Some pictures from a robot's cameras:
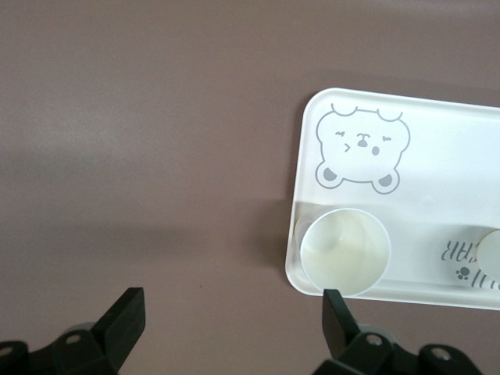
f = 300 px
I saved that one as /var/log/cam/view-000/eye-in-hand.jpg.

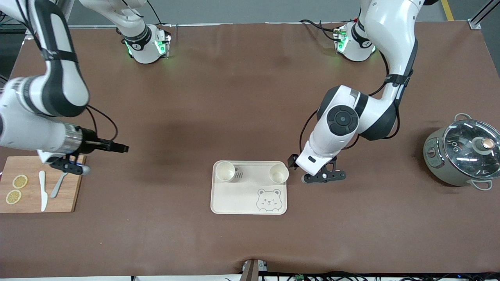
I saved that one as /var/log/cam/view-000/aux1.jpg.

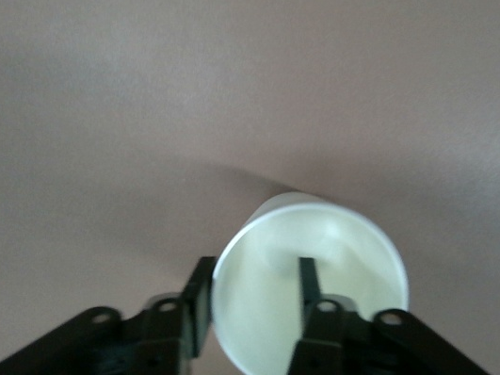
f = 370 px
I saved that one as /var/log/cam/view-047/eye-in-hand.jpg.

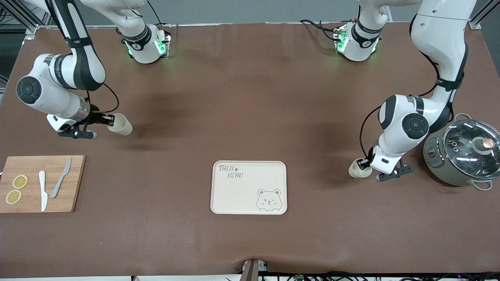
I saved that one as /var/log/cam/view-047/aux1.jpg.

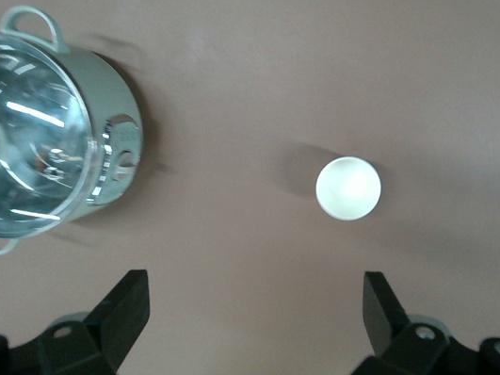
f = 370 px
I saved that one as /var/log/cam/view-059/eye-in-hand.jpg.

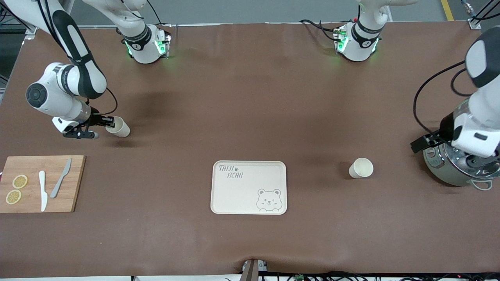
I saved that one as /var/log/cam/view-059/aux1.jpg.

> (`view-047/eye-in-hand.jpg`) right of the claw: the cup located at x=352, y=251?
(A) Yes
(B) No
A
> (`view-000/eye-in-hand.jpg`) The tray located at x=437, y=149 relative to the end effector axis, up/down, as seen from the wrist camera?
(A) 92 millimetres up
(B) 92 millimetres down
A
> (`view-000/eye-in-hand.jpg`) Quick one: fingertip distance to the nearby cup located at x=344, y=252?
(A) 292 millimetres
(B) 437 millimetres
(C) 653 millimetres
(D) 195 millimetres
D
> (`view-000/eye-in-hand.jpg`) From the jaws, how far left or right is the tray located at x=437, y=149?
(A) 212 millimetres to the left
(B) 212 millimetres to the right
B
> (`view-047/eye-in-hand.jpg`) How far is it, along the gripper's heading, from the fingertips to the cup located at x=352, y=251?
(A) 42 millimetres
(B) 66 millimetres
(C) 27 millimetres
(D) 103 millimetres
C
